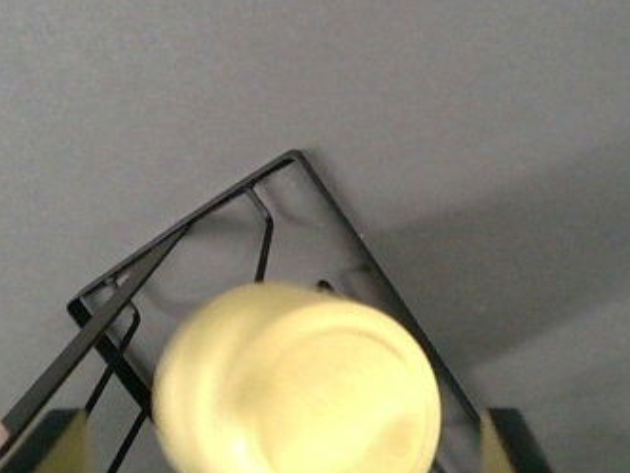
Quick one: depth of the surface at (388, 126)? 312 millimetres, roughly.
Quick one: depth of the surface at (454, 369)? 344 millimetres, roughly.
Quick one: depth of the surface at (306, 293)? 203 millimetres, roughly.
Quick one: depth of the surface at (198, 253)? 337 millimetres, roughly.
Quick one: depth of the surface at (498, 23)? 295 millimetres, roughly.
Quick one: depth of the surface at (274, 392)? 182 millimetres, roughly.
